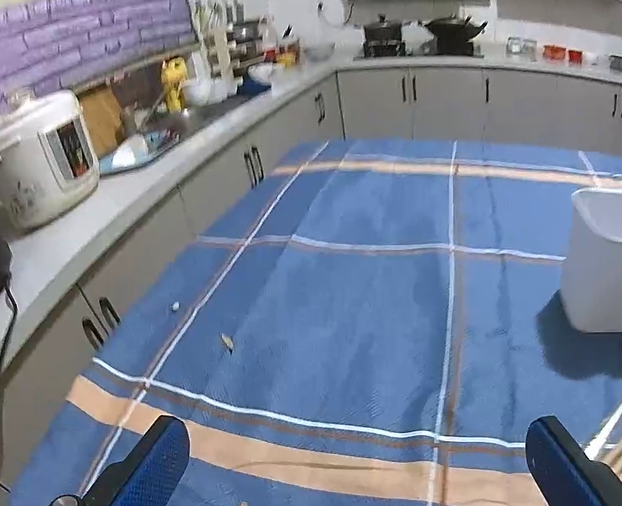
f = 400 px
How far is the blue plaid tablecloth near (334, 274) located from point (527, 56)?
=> About 242.0 centimeters.
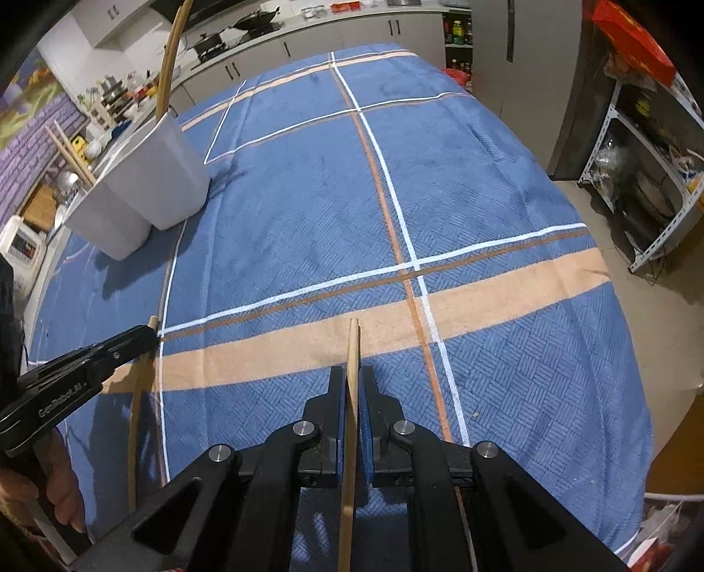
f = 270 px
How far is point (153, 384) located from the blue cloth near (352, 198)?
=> About 20.1 centimeters.
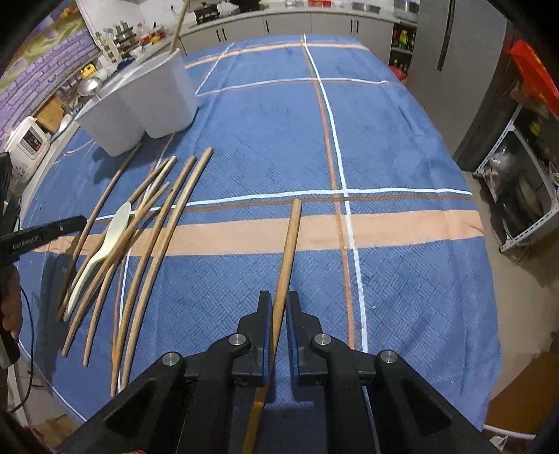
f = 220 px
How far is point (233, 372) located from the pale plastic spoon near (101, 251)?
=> About 19.2 centimeters.
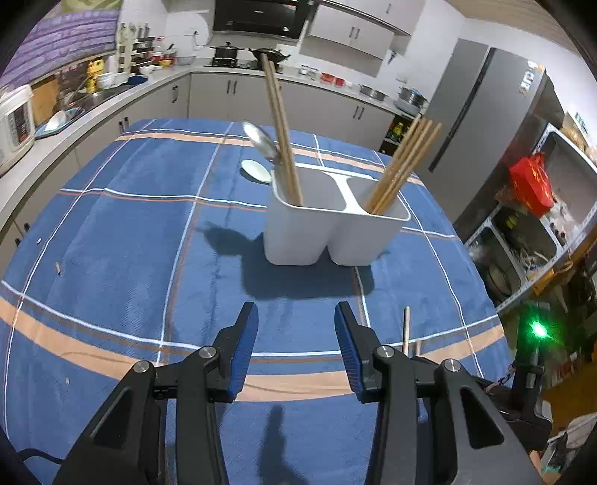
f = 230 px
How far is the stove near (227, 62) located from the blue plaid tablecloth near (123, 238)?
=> About 224.8 centimeters.
